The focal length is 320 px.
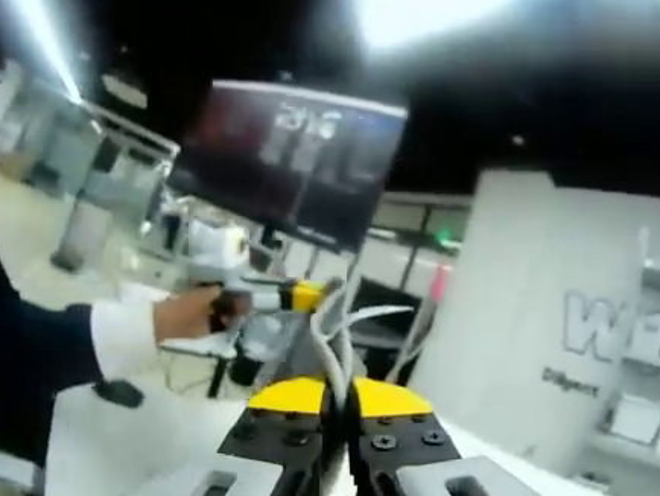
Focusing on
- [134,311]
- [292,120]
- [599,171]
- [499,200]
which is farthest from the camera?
[499,200]

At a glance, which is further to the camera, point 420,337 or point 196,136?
point 420,337

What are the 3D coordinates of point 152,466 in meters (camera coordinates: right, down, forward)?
(-0.268, 0.337, 0.354)

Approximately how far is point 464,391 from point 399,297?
1.49 m

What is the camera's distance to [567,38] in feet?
4.11

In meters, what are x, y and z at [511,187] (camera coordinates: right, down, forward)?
(1.711, -0.546, 2.667)

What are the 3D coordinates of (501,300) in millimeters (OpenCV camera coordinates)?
(1470, 469, 2492)

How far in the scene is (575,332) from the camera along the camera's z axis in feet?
6.49

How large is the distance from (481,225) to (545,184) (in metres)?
0.74

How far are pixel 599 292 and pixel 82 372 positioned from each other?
116.11 inches

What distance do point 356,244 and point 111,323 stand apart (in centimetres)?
47.3

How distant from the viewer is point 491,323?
2490mm

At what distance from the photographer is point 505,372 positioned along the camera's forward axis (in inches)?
91.16

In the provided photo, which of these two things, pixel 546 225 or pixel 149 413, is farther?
pixel 546 225

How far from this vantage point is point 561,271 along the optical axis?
2218mm

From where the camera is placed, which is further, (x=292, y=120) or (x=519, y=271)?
(x=519, y=271)

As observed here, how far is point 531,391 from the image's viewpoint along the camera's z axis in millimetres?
2087

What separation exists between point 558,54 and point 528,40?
227 millimetres

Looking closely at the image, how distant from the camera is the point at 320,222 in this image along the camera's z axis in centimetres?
68.5

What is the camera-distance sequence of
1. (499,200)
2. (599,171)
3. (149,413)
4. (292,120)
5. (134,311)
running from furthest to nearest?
(499,200)
(599,171)
(292,120)
(149,413)
(134,311)

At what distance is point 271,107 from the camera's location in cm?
76.6

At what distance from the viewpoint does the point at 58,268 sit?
8.703 ft

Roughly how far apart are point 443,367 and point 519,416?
2.796ft
